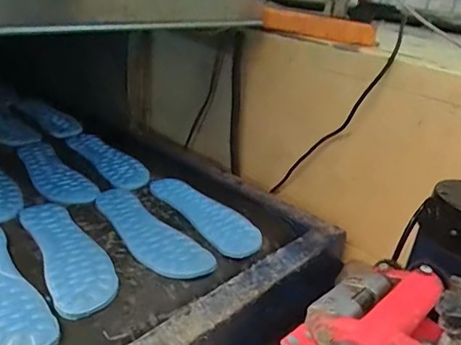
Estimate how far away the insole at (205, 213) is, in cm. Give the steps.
Endpoints: (166, 178), (254, 253)
Actual size ≈ 18.8 cm
Size in pixels = √((254 - 166)² + (253 - 178)²) = 116 px
Focal length ≈ 460 px
Depth = focal length × actual size / size in pixels = 460 × 18.8 / 116 = 74.6 cm
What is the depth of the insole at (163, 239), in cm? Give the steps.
Endpoints: (97, 196), (204, 275)
Actual size ≈ 19.7 cm
Size in pixels = √((204 - 97)² + (275 - 196)²) = 133 px
Depth = focal length × actual size / size in pixels = 460 × 19.7 / 133 = 68.1 cm
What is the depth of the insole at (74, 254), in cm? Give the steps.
Endpoints: (49, 203), (94, 313)
Actual size ≈ 16.1 cm
Size in pixels = √((94 - 49)² + (313 - 203)²) = 119 px
Depth = focal length × actual size / size in pixels = 460 × 16.1 / 119 = 62.2 cm
